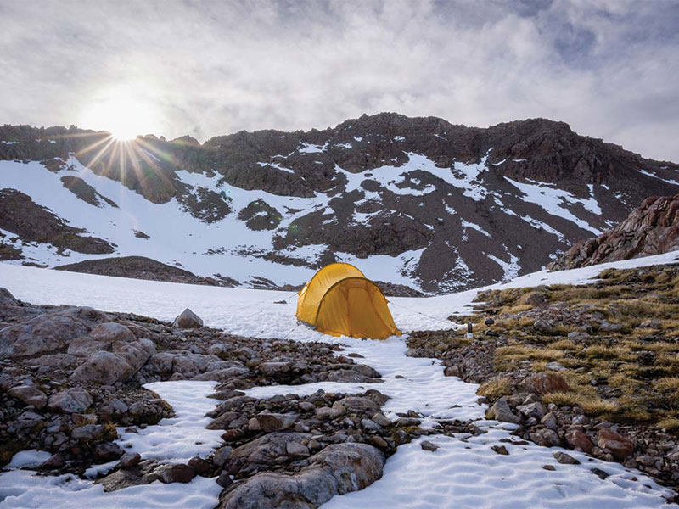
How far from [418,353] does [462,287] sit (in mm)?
44107

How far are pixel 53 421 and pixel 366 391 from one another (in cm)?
461

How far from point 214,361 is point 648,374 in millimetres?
8614

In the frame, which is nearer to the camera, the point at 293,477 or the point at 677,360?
the point at 293,477

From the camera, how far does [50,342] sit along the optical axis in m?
6.47

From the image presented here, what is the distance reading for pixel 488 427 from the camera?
497 cm

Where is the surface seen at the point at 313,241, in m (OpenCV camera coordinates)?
(-5.44, -2.76, 71.81)

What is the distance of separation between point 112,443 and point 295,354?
5.50 metres

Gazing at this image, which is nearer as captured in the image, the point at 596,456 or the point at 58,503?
the point at 58,503

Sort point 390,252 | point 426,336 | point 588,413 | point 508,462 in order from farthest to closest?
point 390,252 > point 426,336 > point 588,413 > point 508,462

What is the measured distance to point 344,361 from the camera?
8.87 metres

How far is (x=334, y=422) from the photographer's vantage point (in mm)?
4855

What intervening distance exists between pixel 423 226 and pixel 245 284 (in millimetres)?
38536

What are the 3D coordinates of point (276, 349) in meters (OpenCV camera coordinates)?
(-1.77, 2.68, 9.59)

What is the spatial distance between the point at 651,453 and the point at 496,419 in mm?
1754

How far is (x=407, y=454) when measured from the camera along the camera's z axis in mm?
4250

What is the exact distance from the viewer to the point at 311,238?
7244 cm

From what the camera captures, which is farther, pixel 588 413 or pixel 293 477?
pixel 588 413

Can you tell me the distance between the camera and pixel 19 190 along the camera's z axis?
215 feet

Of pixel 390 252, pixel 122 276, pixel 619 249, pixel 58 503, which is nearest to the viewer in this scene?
pixel 58 503

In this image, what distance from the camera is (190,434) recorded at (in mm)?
4492

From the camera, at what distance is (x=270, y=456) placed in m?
3.88

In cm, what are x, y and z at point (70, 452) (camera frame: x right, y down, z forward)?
(-300, 221, 381)
